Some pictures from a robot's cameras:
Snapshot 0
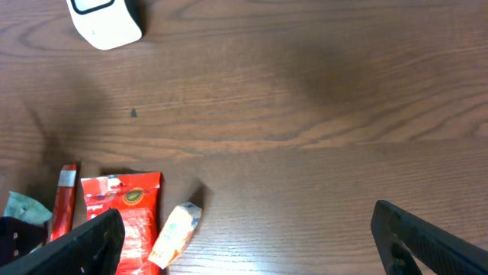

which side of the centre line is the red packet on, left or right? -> Left.
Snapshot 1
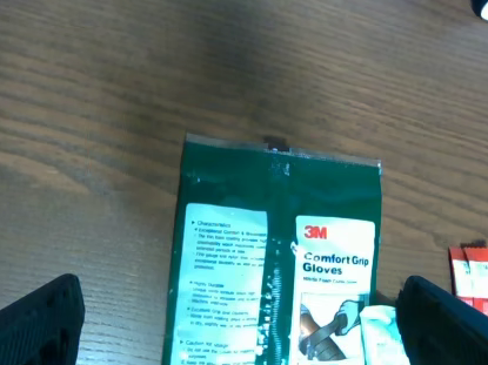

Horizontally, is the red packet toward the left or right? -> Right.
